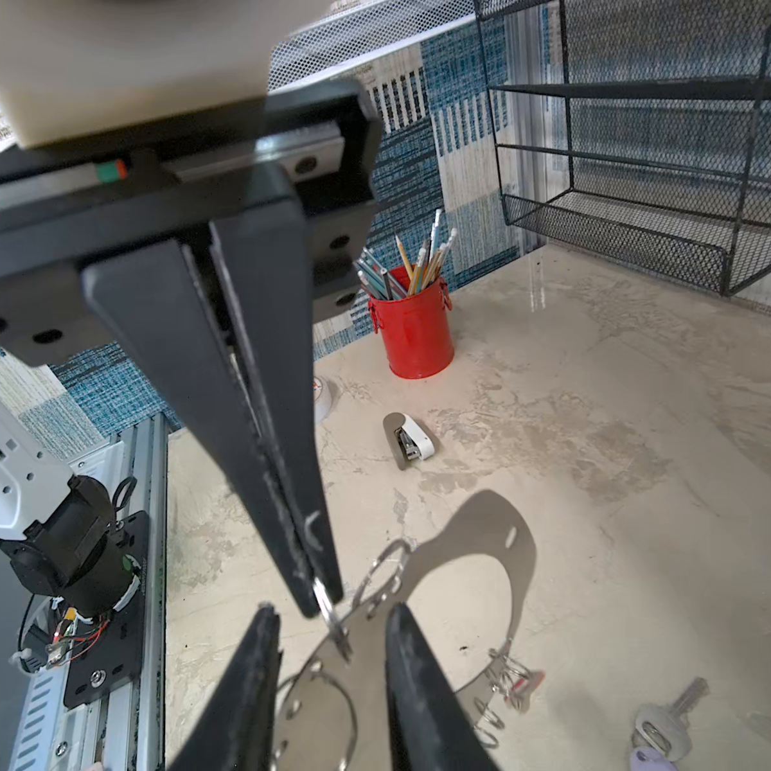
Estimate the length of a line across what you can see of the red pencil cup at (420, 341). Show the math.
Actual size ≈ 10.9 cm
Edge pixels: (407, 297), (431, 375)
Size in the image = √((431 − 407)² + (375 − 297)²) = 82 px
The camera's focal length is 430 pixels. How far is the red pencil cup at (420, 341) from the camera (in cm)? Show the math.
Distance = focal length × actual size ÷ size in the image = 430 × 10.9 ÷ 82 = 57.2 cm
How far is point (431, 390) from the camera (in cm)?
55.9
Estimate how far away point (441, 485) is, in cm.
44.4
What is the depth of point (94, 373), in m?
0.69
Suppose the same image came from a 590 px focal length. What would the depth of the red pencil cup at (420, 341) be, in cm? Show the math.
Distance = focal length × actual size ÷ size in the image = 590 × 10.9 ÷ 82 = 78.4 cm
